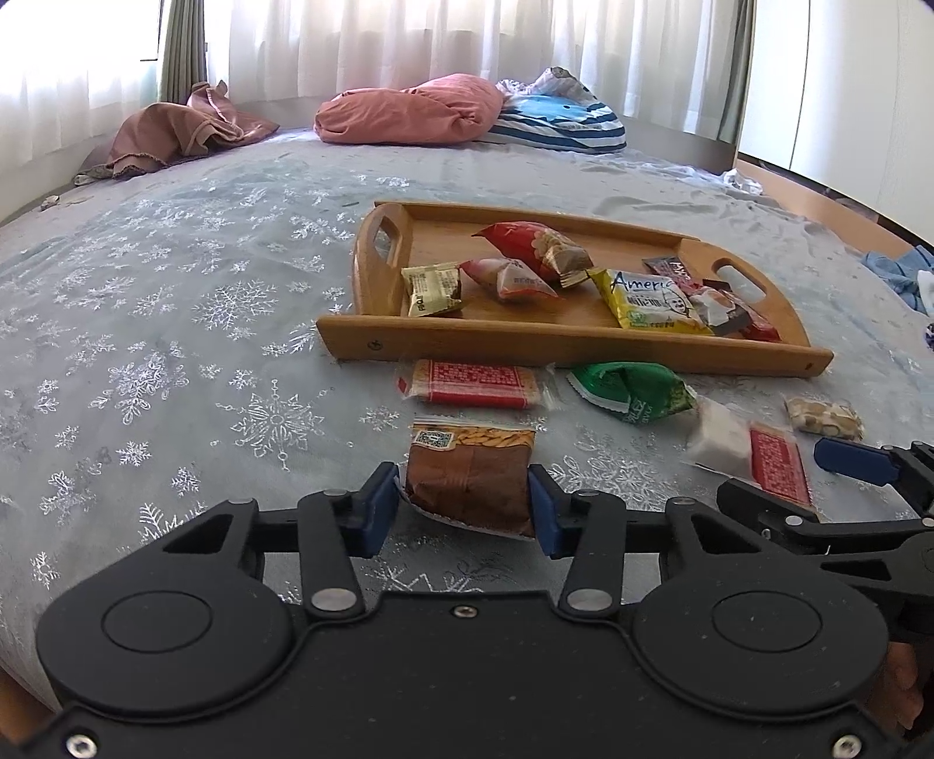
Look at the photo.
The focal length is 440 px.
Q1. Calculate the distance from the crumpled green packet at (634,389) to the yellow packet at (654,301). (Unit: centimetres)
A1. Just about 11.3 cm.

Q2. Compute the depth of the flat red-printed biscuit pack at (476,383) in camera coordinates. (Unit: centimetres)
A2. The depth is 21.9 cm.

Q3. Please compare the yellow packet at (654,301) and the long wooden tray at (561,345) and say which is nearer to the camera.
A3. Pretty sure it's the long wooden tray.

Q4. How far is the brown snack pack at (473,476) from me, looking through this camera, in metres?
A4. About 0.139 m from the camera.

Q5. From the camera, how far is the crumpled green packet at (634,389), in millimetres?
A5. I'd say 207 mm.

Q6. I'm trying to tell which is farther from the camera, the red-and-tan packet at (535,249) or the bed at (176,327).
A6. My answer is the red-and-tan packet.

